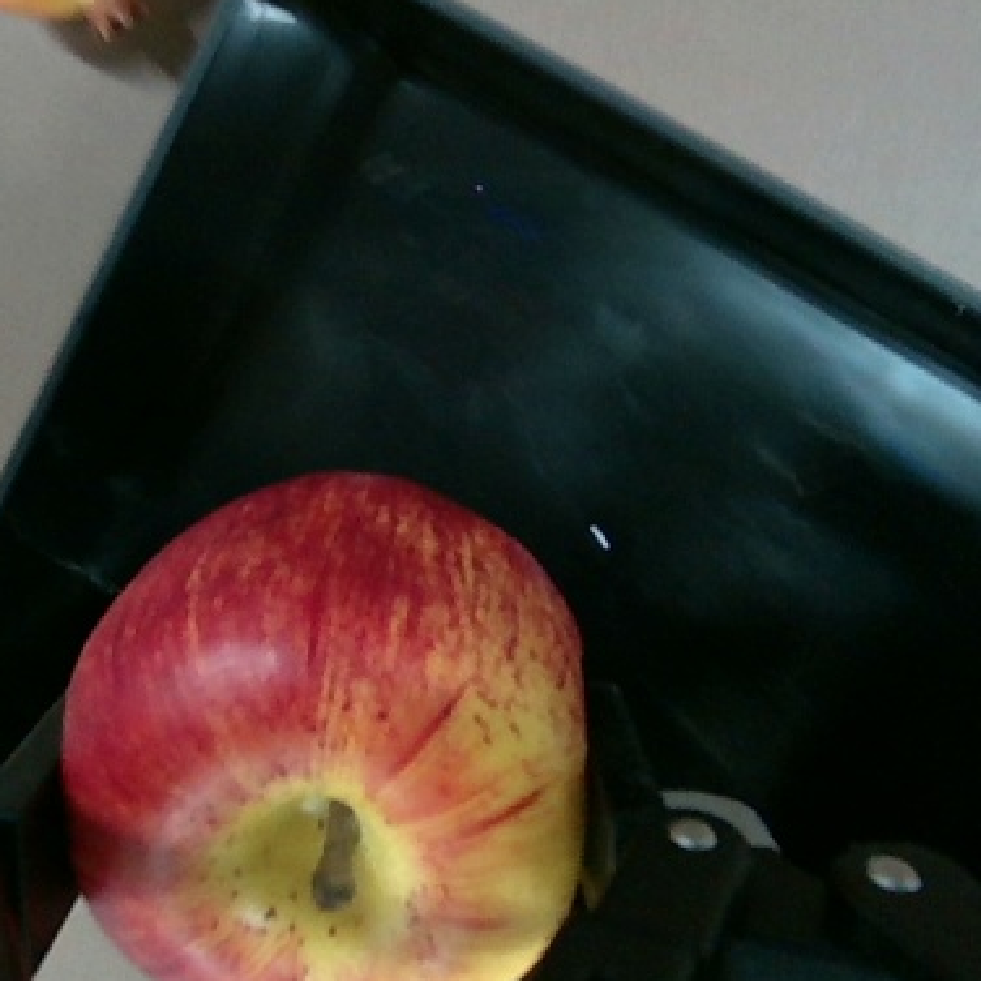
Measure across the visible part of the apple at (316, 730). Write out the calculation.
Real size: about 6.7 cm
Edges: (63, 730), (583, 730)
Size in the image = 583 - 63 = 520 px
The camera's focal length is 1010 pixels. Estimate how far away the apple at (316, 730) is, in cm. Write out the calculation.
Depth = focal length * real size / size in the image = 1010 * 6.7 / 520 = 13.0 cm
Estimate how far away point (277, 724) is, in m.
0.12
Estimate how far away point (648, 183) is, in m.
0.32
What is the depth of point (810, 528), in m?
0.34
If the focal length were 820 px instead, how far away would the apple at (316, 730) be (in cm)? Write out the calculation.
Depth = focal length * real size / size in the image = 820 * 6.7 / 520 = 10.6 cm
